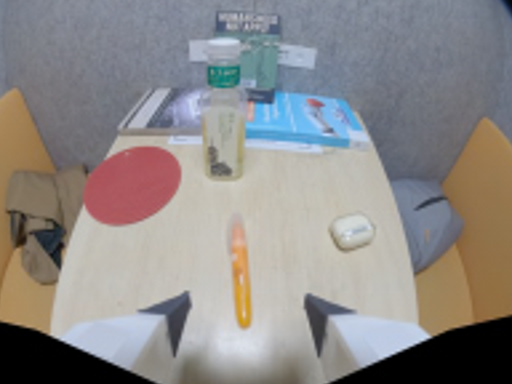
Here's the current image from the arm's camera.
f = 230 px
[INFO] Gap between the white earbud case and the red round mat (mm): 225
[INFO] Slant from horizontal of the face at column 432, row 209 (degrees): 11
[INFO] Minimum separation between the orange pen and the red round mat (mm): 102
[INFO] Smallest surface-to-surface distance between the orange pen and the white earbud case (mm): 111
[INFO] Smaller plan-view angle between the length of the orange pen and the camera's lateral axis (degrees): 86
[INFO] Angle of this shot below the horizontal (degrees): 47
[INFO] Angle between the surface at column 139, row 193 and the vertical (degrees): 89
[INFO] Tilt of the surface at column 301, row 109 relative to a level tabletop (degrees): 1
